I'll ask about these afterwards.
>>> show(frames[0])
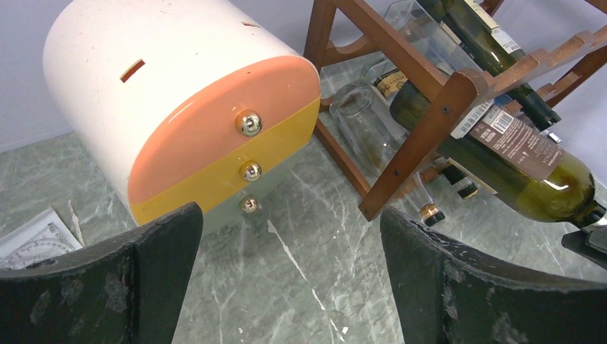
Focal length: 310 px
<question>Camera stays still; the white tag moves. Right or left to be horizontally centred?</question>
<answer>Left</answer>
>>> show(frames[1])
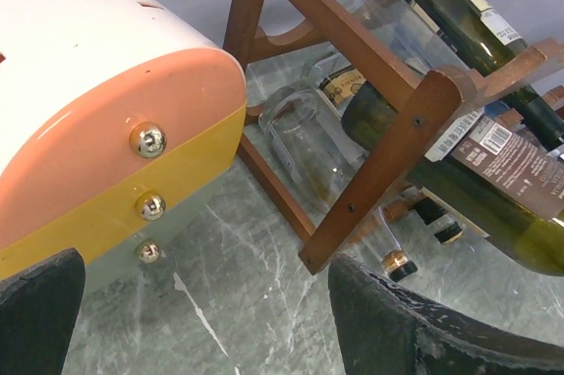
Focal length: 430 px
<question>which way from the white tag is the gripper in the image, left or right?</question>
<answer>Left</answer>
